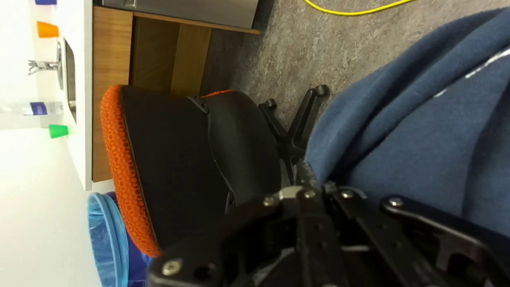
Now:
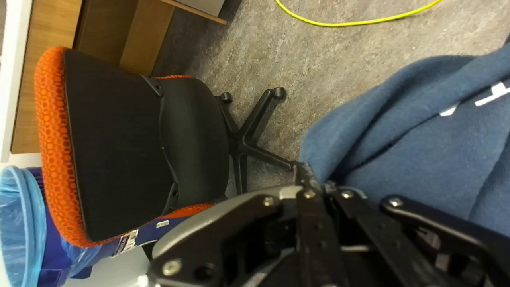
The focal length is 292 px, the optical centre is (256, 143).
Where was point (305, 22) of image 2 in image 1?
[338, 15]
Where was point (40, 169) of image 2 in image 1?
[114, 192]
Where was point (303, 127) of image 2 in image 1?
hidden
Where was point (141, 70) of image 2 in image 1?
[190, 92]
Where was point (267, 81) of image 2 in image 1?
[308, 81]
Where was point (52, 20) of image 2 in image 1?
[110, 62]
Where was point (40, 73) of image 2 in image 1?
[103, 110]
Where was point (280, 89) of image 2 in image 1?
[322, 86]
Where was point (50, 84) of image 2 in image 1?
[112, 118]
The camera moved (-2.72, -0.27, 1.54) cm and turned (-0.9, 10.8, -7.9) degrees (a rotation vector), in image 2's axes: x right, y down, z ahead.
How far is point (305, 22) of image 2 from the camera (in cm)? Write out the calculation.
Same point in image 1: (338, 15)
Lens distortion: small
Corrected for the turn = (338, 15) rotated by (0.9, -10.8, 7.9) degrees = (298, 23)
Shift in x = 298 - 305 = -7 px, too small to triangulate
Depth by eye ≈ 115.6 cm
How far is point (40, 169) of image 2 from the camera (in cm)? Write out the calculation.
Same point in image 1: (114, 192)
Lens distortion: small
Corrected for the turn = (114, 192) rotated by (0.9, -10.8, 7.9) degrees = (33, 167)
Shift in x = 33 - 40 = -7 px, too small to triangulate
Depth by eye ≈ 126.9 cm
